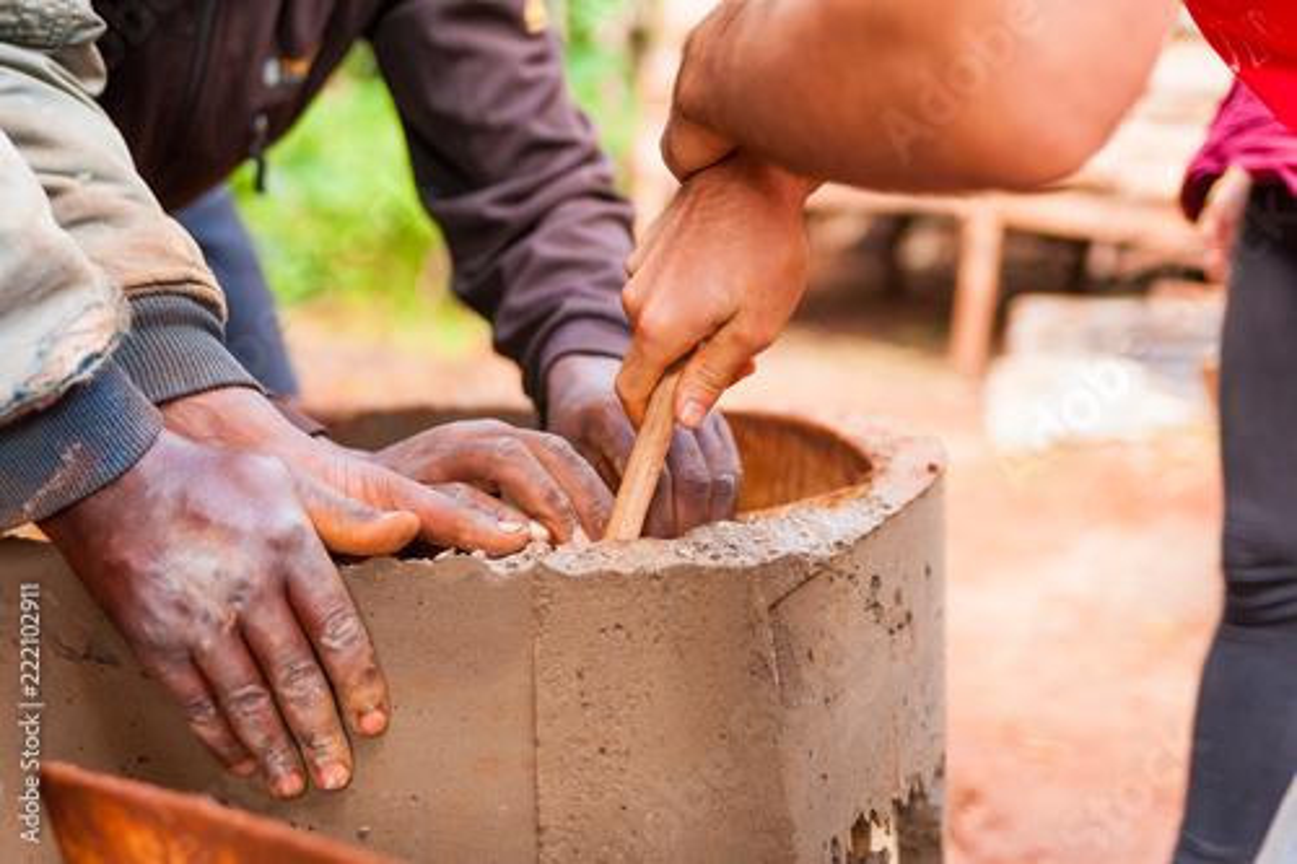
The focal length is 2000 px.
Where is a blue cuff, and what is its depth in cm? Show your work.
Pixel: (177, 348)
Edges: (130, 323), (260, 387)
Apparent span = sqrt((260 - 130)^2 + (387 - 323)^2) = 145 px
True span: about 8.0 cm
Distance = focal length * true span / apparent span = 2000 * 8.0 / 145 = 110.3 cm
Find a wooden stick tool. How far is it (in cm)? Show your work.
Pixel: (644, 460)
Edges: (621, 538), (678, 361)
Apparent span = sqrt((678 - 621)^2 + (538 - 361)^2) = 186 px
True span: about 10.6 cm
Distance = focal length * true span / apparent span = 2000 * 10.6 / 186 = 114.0 cm
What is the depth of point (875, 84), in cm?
93.2
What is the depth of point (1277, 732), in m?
1.318
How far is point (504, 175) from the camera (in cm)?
150.3
